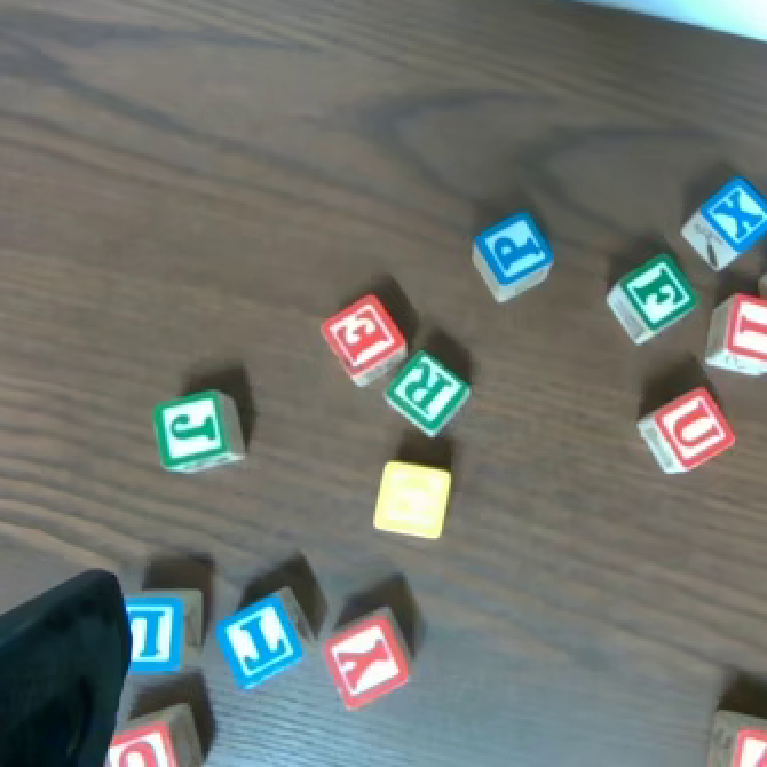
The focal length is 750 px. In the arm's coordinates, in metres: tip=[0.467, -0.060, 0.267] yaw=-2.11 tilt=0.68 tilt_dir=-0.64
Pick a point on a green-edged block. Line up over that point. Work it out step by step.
Green-edged block: pixel (427, 392)
Where the gripper would land: (439, 549)
Offset right in the picture ≈ -0.008 m
Offset up in the picture ≈ 0.071 m
Picture right, in the arm's axes = (cos(yaw), sin(yaw)) = (cos(-2.11), sin(-2.11)) = (-0.513, -0.858)
Picture up, in the arm's axes = (-sin(yaw), cos(yaw)) = (0.858, -0.513)
Move = offset right × picture right + offset up × picture up = -0.008 × (-0.513, -0.858) + 0.071 × (0.858, -0.513) = (0.065, -0.030) m
Goal = tip + move = (0.467, -0.060) + (0.065, -0.030) = (0.532, -0.090) m
Length of the move = √(0.065² + (-0.030)²) = 0.072 m
Lined up to begin with (within 0.02 m)? 0.072 ≥ 0.02, so no
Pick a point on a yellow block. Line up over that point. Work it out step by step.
Yellow block: pixel (413, 502)
Where the gripper would land: (439, 549)
Offset right in the picture ≈ -0.013 m
Offset up in the picture ≈ 0.021 m
Picture right, in the arm's axes = (cos(yaw), sin(yaw)) = (cos(-2.11), sin(-2.11)) = (-0.513, -0.858)
Picture up, in the arm's axes = (-sin(yaw), cos(yaw)) = (0.858, -0.513)
Move = offset right × picture right + offset up × picture up = -0.013 × (-0.513, -0.858) + 0.021 × (0.858, -0.513) = (0.025, 0.000) m
Goal = tip + move = (0.467, -0.060) + (0.025, 0.000) = (0.492, -0.060) m
Length of the move = √(0.025² + 0.000²) = 0.025 m
Lined up to begin with (within 0.02 m)? 0.025 ≥ 0.02, so no
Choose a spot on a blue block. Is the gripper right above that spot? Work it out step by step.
Blue block: pixel (259, 630)
Where the gripper would land: (439, 549)
Offset right in the picture ≈ -0.077 m
Offset up in the picture ≈ -0.033 m
Picture right, in the arm's axes = (cos(yaw), sin(yaw)) = (cos(-2.11), sin(-2.11)) = (-0.513, -0.858)
Picture up, in the arm's axes = (-sin(yaw), cos(yaw)) = (0.858, -0.513)
Move = offset right × picture right + offset up × picture up = -0.077 × (-0.513, -0.858) + (-0.033) × (0.858, -0.513) = (0.011, 0.083) m
Goal = tip + move = (0.467, -0.060) + (0.011, 0.083) = (0.478, 0.023) m
Length of the move = √(0.011² + 0.083²) = 0.084 m
Lined up (within 0.02 m)? 0.084 ≥ 0.02, so no
